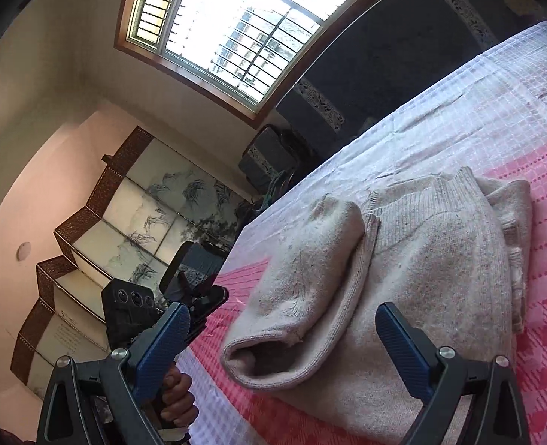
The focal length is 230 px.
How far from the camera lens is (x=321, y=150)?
1.465 meters

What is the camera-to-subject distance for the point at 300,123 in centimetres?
141.7

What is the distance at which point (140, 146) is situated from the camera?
2066mm

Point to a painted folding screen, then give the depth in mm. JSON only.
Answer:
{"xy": [107, 242], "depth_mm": 1875}

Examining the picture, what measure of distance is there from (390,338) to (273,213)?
26.13 inches

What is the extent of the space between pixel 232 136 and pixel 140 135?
1.061 meters

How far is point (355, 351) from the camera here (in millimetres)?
148

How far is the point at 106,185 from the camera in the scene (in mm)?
1937

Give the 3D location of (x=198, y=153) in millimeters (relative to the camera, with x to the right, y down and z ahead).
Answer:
(-788, -732, 2272)

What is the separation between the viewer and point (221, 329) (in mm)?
514

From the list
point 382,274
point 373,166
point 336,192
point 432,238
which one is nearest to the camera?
point 432,238

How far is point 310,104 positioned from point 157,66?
1495 millimetres

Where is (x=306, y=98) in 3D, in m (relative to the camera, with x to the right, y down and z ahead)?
(0.195, -0.768, 1.274)

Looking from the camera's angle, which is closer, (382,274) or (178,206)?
(382,274)

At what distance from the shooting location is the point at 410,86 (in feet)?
2.625

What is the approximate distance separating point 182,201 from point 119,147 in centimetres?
98.6

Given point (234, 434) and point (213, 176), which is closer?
point (234, 434)

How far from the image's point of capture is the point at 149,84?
176.5 centimetres
